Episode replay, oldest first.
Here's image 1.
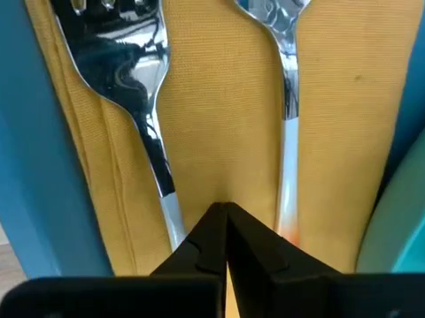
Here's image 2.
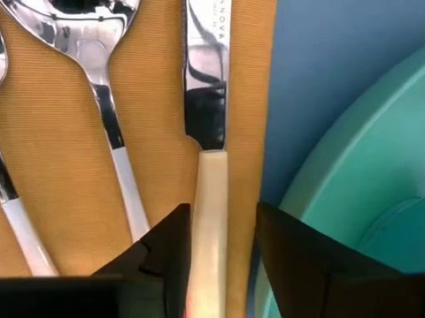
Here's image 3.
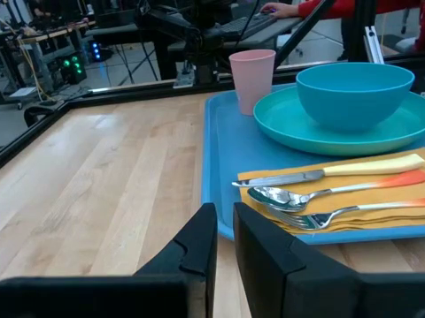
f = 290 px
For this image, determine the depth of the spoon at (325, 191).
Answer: The spoon at (325, 191) sits about 31.9 cm away.
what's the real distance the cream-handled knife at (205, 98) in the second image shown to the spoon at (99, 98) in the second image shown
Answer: Just about 3.7 cm.
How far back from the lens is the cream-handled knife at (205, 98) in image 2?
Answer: The depth is 10.4 cm.
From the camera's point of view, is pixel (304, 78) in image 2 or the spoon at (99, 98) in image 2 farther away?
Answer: Pixel (304, 78) in image 2 is the farther one.
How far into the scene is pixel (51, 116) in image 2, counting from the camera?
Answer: 9.1 cm.
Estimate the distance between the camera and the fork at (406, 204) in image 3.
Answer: 28.9 cm from the camera.
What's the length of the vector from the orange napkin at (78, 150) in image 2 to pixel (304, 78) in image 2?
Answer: 9.7 cm or so.
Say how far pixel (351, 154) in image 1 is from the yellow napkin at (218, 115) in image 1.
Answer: Around 6.1 cm.
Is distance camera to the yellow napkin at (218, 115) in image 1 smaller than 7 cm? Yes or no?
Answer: no
